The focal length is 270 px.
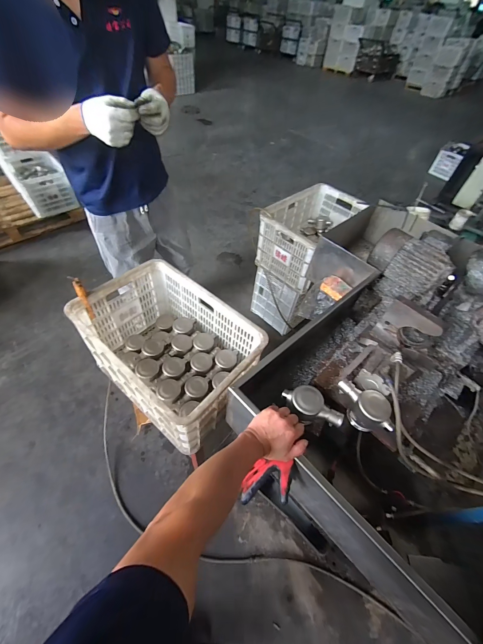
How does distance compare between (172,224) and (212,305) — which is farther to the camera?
(172,224)

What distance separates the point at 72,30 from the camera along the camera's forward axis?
677mm

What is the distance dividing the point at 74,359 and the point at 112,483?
0.789 metres

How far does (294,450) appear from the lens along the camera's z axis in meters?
0.535

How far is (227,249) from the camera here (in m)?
2.390

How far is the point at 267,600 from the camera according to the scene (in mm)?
1063

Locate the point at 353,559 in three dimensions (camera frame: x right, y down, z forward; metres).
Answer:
(0.254, 0.539, 0.602)

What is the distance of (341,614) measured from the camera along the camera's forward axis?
106.8cm

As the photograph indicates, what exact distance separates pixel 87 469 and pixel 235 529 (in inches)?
29.04

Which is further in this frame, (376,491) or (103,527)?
(103,527)

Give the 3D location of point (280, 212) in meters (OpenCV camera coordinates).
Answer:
(0.200, -0.562, 1.365)

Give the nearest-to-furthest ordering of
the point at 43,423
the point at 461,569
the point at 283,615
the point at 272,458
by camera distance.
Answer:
1. the point at 272,458
2. the point at 461,569
3. the point at 283,615
4. the point at 43,423

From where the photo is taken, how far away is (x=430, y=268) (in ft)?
2.779

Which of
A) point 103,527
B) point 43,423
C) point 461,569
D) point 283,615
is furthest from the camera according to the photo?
point 43,423

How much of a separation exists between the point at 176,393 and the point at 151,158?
0.900 meters

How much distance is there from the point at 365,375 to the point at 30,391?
1732mm

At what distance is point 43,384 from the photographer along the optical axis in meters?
1.545

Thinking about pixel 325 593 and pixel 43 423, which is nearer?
pixel 325 593

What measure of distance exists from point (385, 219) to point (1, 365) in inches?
89.84

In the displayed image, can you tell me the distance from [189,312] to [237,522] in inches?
37.92

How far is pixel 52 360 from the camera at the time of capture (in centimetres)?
184.8

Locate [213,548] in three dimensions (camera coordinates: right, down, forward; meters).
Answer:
(-0.116, 0.950, 1.115)

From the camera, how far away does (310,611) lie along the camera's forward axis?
106.3cm
